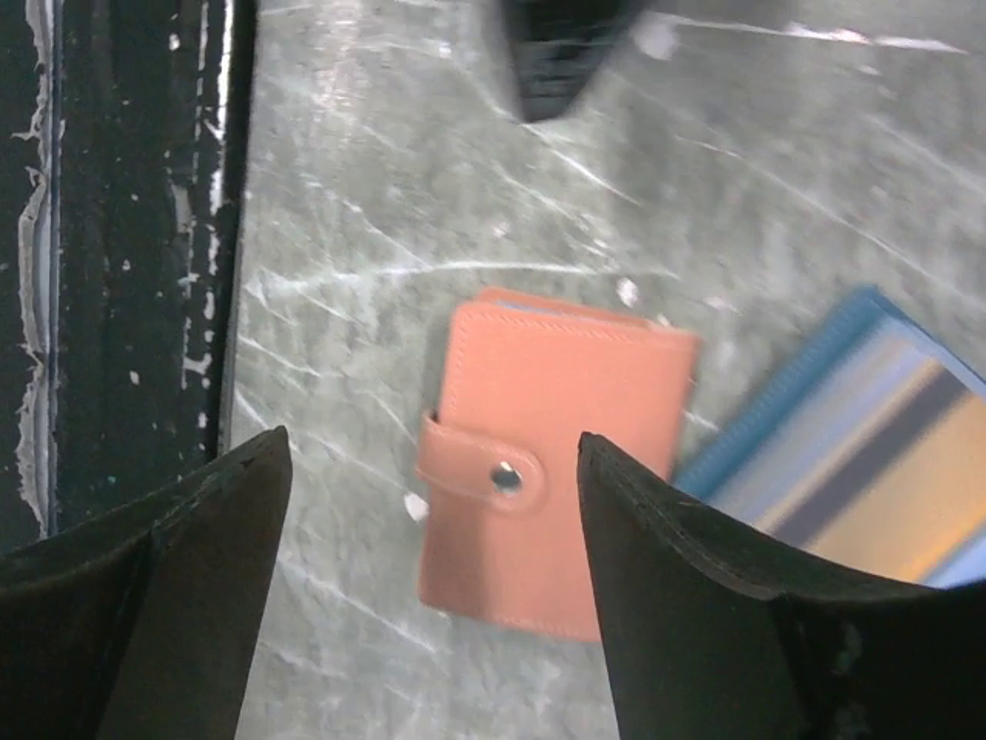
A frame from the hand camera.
Question: Is the tan cover seen at <564, 369> within a radius of 52 millimetres around the gripper fingertips? Answer yes or no.
Answer: No.

